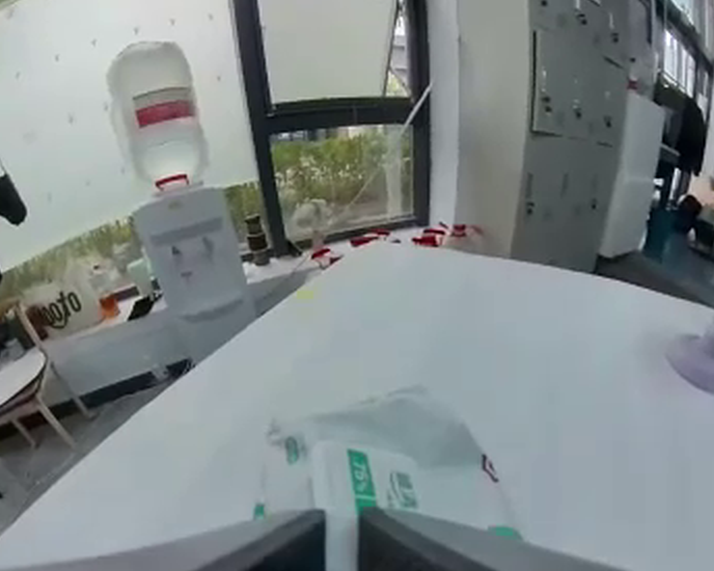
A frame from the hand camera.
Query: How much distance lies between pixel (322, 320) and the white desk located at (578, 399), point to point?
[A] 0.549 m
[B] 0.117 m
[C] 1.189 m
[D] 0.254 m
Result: [D] 0.254 m
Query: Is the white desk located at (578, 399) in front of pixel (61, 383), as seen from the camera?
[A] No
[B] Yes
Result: [B] Yes
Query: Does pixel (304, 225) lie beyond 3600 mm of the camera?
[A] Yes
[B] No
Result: [B] No
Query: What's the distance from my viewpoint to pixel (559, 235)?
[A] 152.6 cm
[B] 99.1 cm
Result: [A] 152.6 cm
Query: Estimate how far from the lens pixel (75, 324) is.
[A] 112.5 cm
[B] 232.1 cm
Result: [A] 112.5 cm
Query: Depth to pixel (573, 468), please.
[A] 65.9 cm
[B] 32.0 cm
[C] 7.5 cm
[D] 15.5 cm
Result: [D] 15.5 cm
